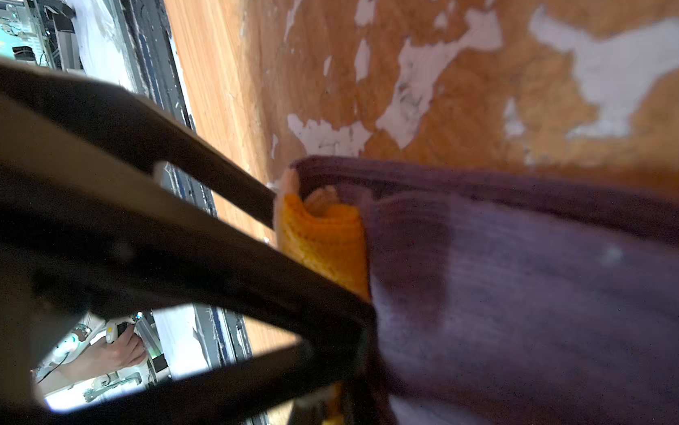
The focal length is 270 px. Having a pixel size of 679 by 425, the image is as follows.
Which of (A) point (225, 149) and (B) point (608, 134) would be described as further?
(A) point (225, 149)

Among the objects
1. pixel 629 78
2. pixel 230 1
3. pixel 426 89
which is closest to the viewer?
pixel 629 78

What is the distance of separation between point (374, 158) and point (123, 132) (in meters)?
0.070

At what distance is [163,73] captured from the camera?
0.199 m

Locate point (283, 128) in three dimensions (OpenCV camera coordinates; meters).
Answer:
(-0.022, -0.031, 0.106)

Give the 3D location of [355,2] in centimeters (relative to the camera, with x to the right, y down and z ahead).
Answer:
(0.4, -5.2, 7.2)

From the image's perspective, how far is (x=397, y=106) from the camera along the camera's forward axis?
70 millimetres

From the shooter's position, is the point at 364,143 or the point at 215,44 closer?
the point at 364,143

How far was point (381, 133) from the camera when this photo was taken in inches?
2.95

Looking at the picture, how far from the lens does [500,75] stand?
53 mm

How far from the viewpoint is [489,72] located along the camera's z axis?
0.179ft

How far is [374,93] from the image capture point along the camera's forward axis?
2.91 inches

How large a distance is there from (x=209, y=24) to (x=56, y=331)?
0.421 ft

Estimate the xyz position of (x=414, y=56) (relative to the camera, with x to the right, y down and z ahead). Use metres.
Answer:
(0.017, -0.034, 0.064)

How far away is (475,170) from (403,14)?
0.038m

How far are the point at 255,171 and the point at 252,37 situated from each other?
5.2cm

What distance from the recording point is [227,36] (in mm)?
120

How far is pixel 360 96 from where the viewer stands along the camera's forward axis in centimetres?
7.7

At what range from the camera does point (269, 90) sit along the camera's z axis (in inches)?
4.21

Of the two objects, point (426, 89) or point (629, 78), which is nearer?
point (629, 78)

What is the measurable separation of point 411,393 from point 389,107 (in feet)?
0.233

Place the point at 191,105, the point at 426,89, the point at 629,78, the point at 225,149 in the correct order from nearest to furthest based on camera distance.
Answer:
1. the point at 629,78
2. the point at 426,89
3. the point at 225,149
4. the point at 191,105
